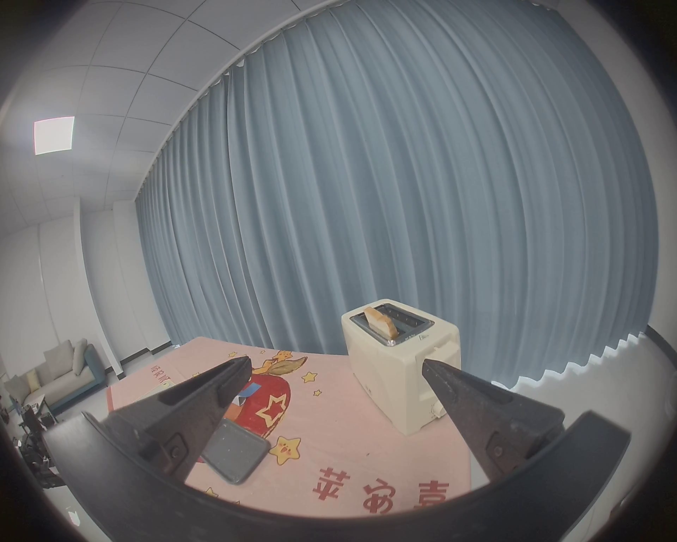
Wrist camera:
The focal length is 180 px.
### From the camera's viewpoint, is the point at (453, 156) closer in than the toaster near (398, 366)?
Nope.

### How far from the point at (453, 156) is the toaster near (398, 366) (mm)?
901 mm or so.

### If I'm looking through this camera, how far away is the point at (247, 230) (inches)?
Roughly 44.5 in from the viewpoint.

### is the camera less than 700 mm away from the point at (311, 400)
Yep.

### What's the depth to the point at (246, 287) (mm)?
Close to 1256 mm.

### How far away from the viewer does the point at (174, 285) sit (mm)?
Around 1883 mm.

